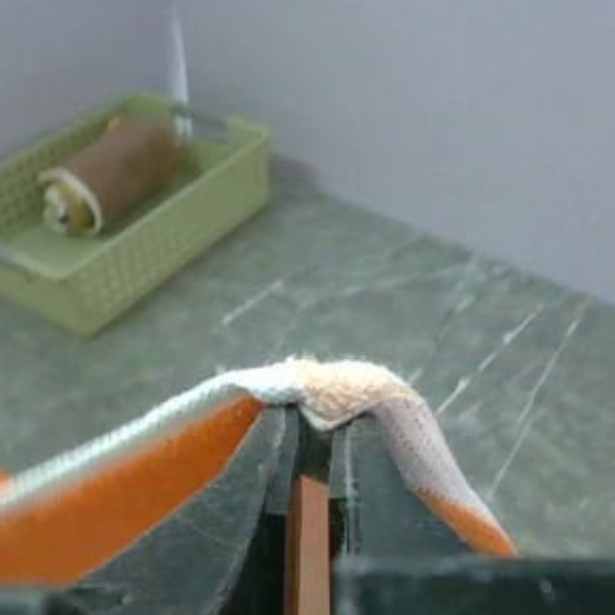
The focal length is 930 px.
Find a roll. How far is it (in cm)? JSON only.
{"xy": [111, 177], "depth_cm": 93.4}
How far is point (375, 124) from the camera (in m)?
0.93
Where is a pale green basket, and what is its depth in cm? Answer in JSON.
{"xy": [73, 279], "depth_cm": 79.9}
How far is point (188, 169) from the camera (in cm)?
103.7
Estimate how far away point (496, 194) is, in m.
0.87
